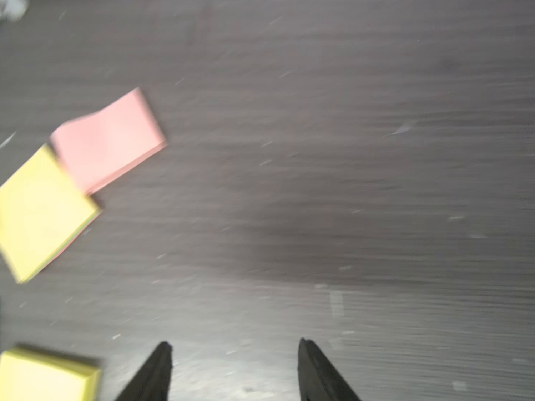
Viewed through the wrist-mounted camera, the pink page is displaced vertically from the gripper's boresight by 5.2 centimeters up.
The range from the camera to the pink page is 19.0 centimeters.
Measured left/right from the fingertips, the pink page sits 10.5 centimeters to the left.
